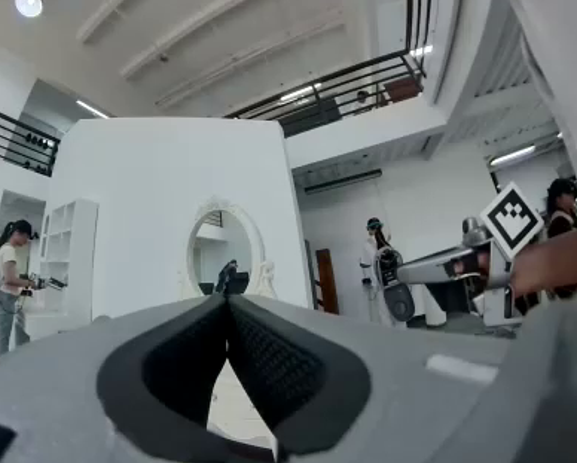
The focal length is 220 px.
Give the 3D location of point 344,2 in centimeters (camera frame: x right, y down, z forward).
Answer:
(179.1, -532.3, 387.7)

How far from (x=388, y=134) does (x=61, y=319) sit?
4.178 m

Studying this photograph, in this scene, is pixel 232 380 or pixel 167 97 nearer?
pixel 232 380

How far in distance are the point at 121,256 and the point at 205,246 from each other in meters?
0.912

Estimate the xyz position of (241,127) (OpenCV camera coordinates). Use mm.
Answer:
(-305, -728, 1432)

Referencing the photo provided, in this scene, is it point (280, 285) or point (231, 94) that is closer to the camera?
point (280, 285)

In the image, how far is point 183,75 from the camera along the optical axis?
4940 mm

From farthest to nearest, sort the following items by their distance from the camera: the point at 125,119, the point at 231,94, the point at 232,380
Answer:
the point at 231,94, the point at 125,119, the point at 232,380

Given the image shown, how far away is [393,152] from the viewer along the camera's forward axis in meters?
3.348

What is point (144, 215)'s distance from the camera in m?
1.583

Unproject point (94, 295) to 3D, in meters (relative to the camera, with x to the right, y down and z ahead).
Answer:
(-1.803, 0.725, 1.656)

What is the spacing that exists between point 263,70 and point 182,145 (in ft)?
17.981

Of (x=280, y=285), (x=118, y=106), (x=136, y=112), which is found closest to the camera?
(x=280, y=285)

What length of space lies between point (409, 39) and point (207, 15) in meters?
4.235

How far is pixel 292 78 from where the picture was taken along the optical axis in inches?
231.91

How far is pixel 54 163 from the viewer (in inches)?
106.89

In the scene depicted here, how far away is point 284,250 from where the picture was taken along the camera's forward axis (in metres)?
1.230

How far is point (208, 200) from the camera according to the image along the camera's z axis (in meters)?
1.382

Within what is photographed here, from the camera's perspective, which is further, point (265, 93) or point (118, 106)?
point (265, 93)

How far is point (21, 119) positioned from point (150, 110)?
3878 mm

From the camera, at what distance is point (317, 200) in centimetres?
409.3

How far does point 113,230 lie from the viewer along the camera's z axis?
169.5cm

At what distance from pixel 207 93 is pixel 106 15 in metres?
3.563
